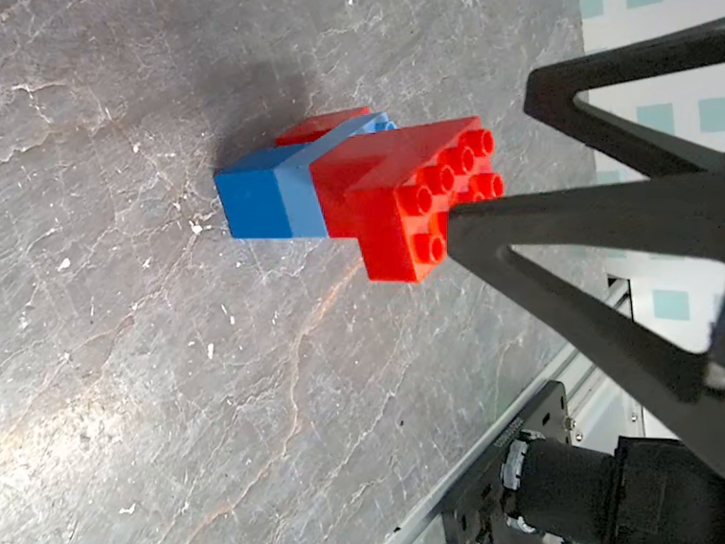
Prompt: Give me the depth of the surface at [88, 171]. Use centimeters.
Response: about 23.7 centimeters

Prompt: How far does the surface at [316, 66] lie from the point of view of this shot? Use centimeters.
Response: about 35.8 centimeters

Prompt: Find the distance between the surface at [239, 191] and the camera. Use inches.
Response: about 11.5 inches

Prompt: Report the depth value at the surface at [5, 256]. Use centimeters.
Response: about 20.8 centimeters

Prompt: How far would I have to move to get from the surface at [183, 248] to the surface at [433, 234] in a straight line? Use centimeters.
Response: about 10.7 centimeters

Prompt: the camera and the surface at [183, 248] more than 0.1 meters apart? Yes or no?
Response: yes

